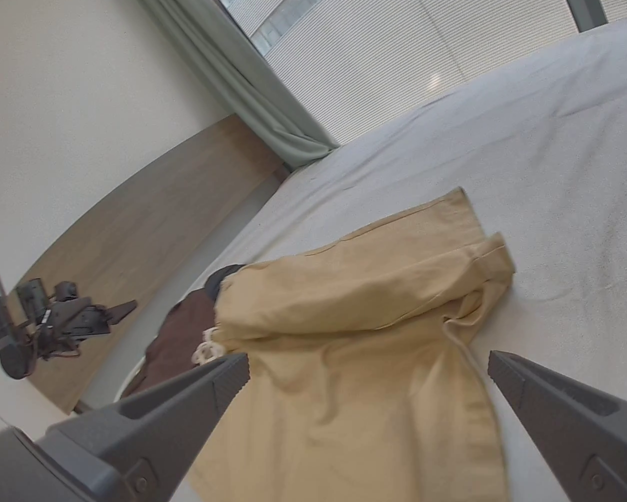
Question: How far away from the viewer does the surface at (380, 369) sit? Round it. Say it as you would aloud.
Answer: Twenty centimetres

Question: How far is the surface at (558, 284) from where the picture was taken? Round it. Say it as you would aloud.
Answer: Fourteen centimetres

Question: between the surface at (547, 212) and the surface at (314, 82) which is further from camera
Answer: The surface at (314, 82)

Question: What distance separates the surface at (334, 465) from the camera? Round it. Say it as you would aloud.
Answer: Seventeen centimetres

